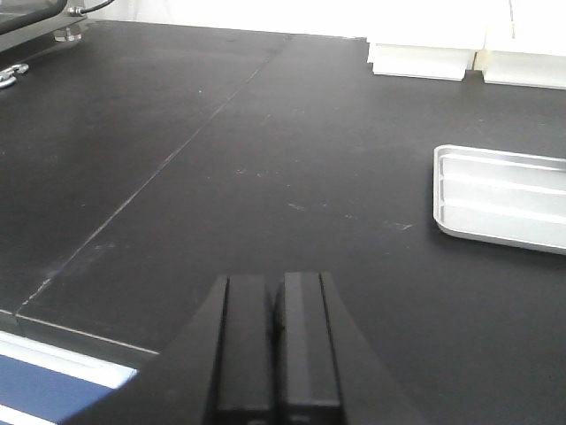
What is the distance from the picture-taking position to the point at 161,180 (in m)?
0.442

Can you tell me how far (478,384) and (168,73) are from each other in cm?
62.8

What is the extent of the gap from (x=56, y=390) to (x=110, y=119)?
34.2 cm

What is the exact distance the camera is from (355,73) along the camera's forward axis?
2.284 feet

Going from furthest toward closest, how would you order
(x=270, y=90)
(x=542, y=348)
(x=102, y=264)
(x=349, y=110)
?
(x=270, y=90) > (x=349, y=110) > (x=102, y=264) > (x=542, y=348)

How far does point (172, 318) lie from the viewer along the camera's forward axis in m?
0.298

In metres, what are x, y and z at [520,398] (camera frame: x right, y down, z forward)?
(0.138, 0.115, 0.246)

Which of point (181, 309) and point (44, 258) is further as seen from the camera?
point (44, 258)

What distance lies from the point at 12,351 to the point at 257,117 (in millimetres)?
366

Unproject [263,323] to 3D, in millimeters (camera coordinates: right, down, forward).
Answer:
(-2, 28, 94)

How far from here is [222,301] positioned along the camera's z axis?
10.1cm

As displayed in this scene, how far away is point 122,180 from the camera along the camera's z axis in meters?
0.444

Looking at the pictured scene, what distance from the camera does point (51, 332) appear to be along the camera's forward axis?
30.0 cm

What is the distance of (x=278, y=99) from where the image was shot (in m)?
0.616

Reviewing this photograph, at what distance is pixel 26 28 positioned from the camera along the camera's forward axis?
76.3cm

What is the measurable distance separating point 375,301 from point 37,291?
0.244 meters

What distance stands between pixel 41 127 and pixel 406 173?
0.442 meters

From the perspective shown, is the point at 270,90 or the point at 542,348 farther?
the point at 270,90

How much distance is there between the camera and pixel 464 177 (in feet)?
1.398

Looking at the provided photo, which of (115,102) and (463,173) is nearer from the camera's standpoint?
(463,173)

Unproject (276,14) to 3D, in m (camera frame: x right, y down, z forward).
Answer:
(0.005, -0.368, 0.895)

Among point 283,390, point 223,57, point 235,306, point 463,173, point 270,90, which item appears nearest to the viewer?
point 283,390

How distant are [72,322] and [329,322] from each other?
26.1 cm
